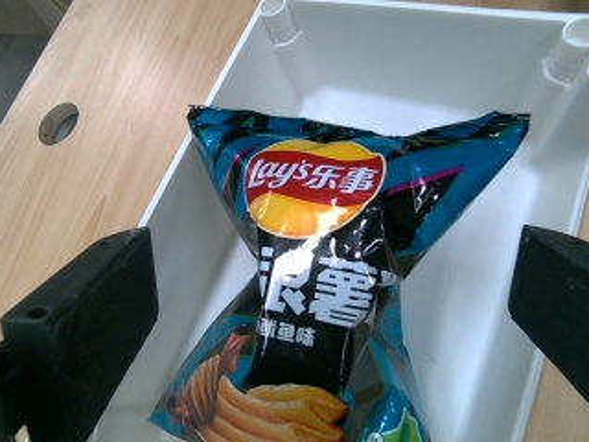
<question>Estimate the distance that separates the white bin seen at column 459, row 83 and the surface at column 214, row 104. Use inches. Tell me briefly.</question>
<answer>About 6.0 inches apart.</answer>
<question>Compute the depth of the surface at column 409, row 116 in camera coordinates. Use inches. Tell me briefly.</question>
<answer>Looks like 11.0 inches.</answer>
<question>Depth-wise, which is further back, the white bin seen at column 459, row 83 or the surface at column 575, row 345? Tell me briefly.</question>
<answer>I think the white bin seen at column 459, row 83.</answer>
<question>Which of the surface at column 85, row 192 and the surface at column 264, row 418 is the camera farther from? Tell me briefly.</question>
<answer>The surface at column 85, row 192 is the more distant one.</answer>
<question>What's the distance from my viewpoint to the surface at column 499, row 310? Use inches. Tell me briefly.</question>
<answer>The depth is 8.8 inches.</answer>
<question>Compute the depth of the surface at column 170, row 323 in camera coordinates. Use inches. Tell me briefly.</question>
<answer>The camera is 9.8 inches from the surface at column 170, row 323.</answer>
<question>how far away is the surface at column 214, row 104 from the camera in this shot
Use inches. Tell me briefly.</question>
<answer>It's about 9.4 inches away.</answer>
